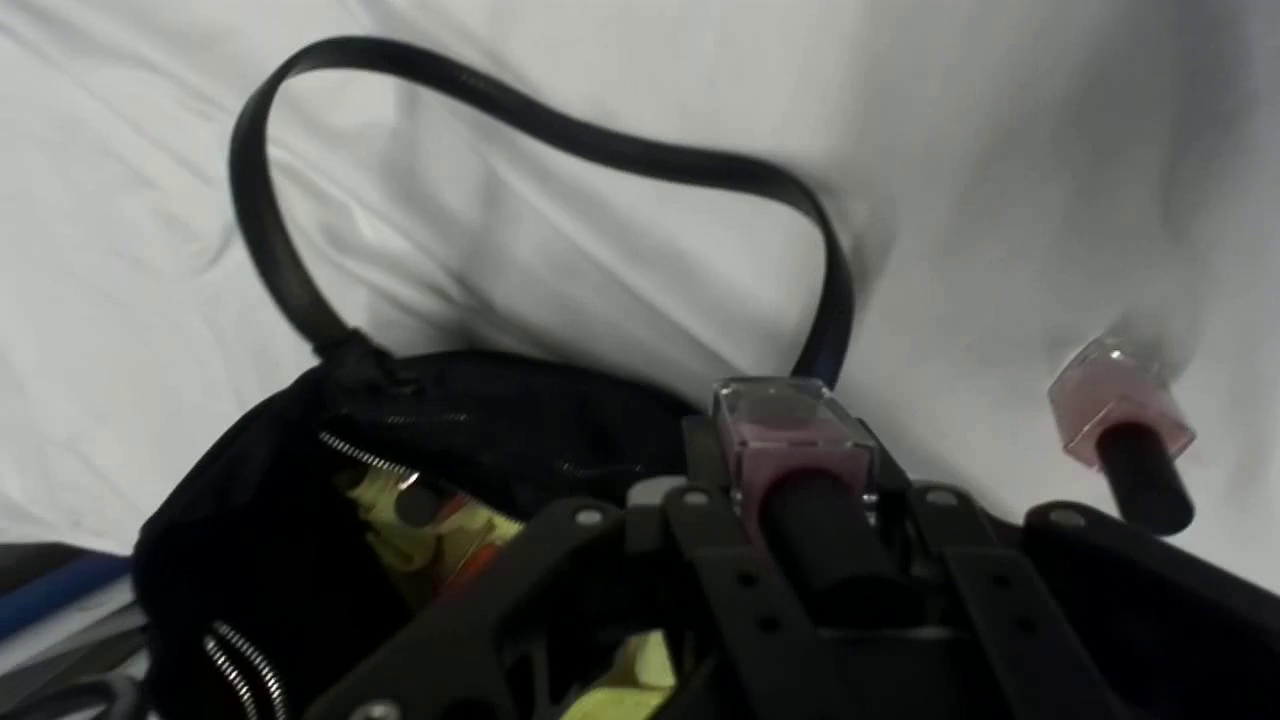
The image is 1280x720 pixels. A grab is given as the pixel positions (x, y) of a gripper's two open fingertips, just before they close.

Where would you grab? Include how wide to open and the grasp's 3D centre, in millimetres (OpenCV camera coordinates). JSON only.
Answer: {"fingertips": [[1059, 467], [1206, 428]], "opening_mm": 40, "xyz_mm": [150, 26, 226]}

